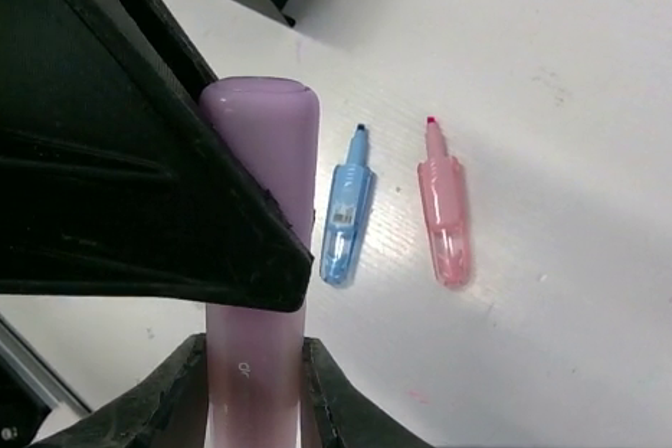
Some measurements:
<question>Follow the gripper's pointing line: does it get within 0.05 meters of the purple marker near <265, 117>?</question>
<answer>No</answer>
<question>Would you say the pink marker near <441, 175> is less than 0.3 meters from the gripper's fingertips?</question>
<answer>Yes</answer>
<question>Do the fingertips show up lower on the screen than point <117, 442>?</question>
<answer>No</answer>
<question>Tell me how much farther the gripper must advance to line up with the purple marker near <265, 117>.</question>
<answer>0.009 meters</answer>
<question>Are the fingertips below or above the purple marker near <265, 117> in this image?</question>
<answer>Below</answer>
